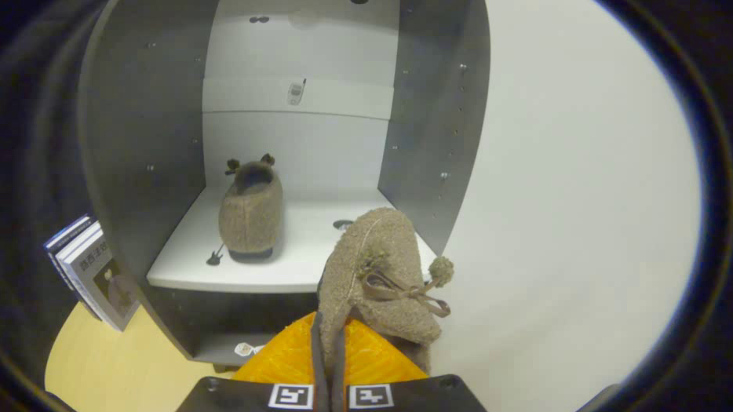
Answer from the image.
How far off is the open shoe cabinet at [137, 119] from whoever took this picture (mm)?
Around 154 mm.
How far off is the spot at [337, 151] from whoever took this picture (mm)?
Around 470 mm.
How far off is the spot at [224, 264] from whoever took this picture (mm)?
Around 222 mm.
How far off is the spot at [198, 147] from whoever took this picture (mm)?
Around 355 mm.
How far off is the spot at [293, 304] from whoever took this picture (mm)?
Around 411 mm.
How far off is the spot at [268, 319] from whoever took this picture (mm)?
Around 364 mm.
